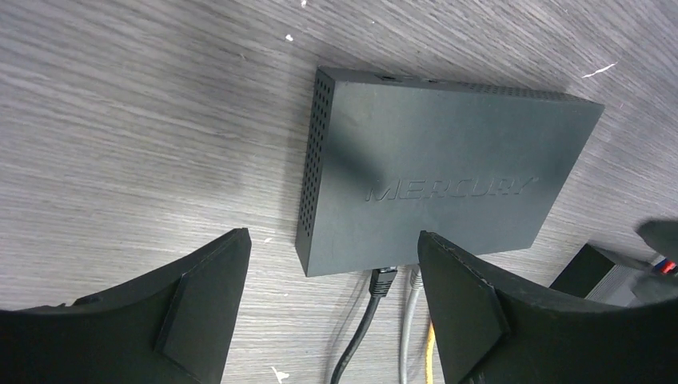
Prompt: How much farther than the spot at column 65, row 222 is the spot at column 535, row 234 from the camera?
Response: 79 mm.

Prompt: Tell me the distance between the camera and the spot at column 650, row 62.
Response: 218 mm.

Prompt: how far apart the spot at column 65, row 222 and the spot at column 437, row 304
Response: 157 mm.

